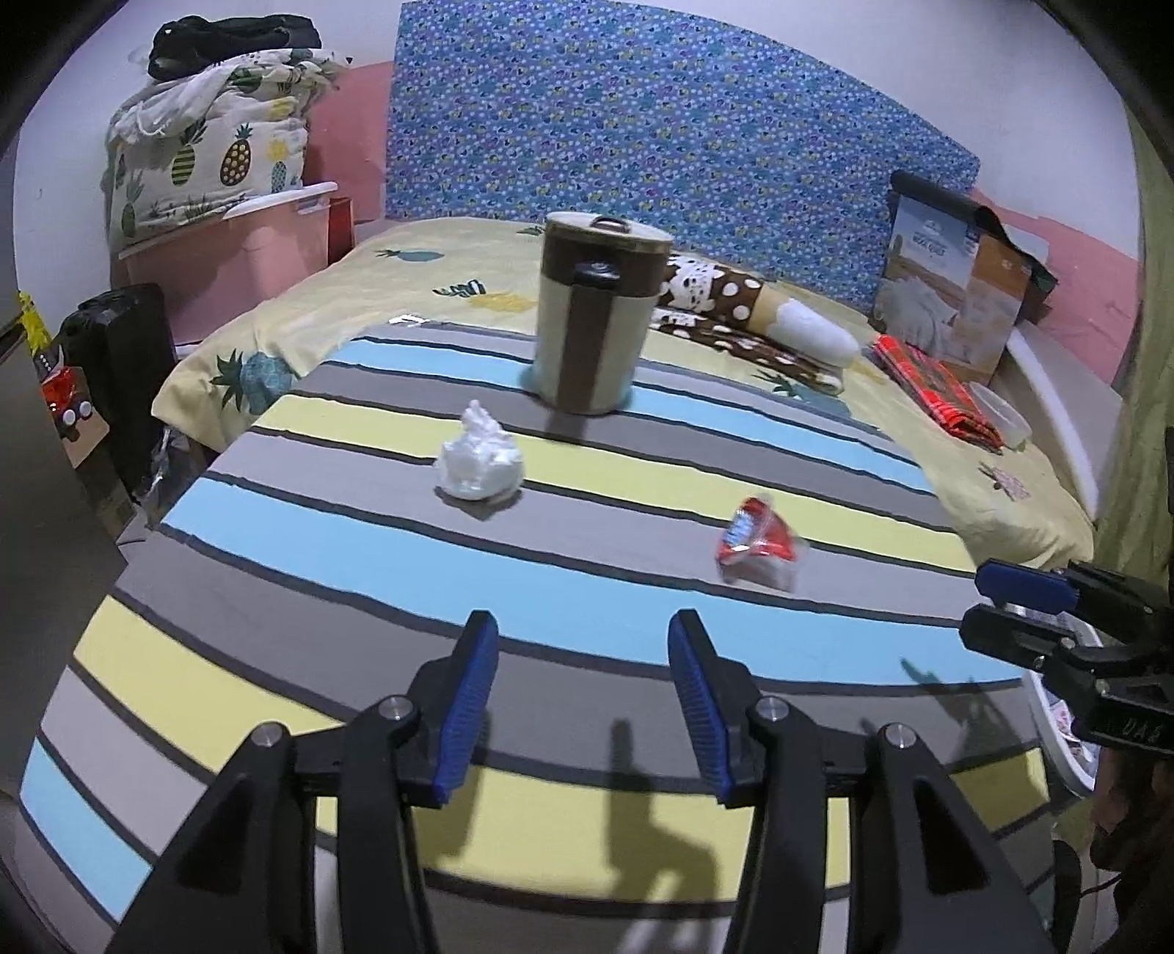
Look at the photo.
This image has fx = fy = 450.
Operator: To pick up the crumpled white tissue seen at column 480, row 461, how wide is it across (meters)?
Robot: The crumpled white tissue seen at column 480, row 461: about 0.043 meters.
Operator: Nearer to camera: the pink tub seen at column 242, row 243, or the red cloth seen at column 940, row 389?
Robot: Closer: the pink tub
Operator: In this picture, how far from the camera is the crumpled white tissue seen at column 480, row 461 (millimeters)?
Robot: 219 millimeters or so.
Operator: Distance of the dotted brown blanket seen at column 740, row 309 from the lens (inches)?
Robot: 25.5 inches, roughly.
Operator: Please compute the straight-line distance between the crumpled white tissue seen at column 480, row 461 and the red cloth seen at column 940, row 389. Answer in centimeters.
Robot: About 101.6 centimeters.
